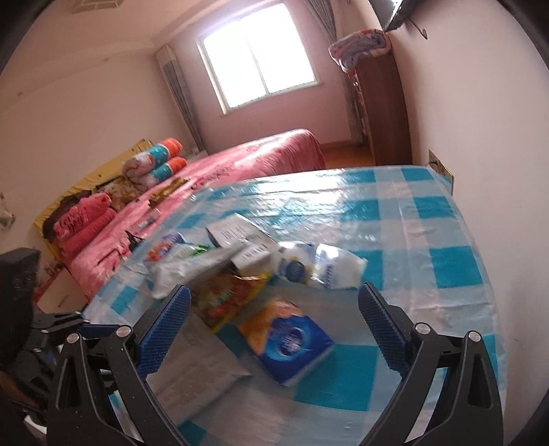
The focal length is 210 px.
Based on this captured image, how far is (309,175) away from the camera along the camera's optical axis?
0.436 m

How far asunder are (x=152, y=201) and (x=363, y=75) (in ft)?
5.297

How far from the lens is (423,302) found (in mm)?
147

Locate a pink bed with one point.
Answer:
(220,172)

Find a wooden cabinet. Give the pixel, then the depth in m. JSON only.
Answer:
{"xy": [381, 110], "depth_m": 1.189}

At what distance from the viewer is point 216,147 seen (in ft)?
9.966

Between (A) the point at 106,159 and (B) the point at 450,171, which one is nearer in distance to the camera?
(B) the point at 450,171

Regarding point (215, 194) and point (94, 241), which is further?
point (94, 241)

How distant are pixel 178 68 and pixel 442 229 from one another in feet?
11.980

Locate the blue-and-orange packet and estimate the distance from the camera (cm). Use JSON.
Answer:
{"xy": [292, 340], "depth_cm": 15.2}

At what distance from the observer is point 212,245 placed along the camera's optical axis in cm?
32.8

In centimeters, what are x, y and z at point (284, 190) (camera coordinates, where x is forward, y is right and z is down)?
(41.2, 1.6, -7.1)

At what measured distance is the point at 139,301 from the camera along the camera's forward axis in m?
0.261

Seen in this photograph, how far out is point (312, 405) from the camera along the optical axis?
0.111 m

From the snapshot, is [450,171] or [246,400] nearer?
[246,400]

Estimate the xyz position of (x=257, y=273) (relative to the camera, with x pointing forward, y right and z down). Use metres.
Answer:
(0.217, -0.019, 0.049)

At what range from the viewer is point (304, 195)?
1.220 ft

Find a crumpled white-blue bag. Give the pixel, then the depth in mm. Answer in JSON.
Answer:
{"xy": [326, 268], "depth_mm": 187}

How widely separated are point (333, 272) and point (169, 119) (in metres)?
3.462

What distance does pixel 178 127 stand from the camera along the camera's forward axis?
2818mm

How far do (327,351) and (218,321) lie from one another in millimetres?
97

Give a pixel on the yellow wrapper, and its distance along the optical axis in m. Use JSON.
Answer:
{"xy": [230, 295], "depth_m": 0.186}
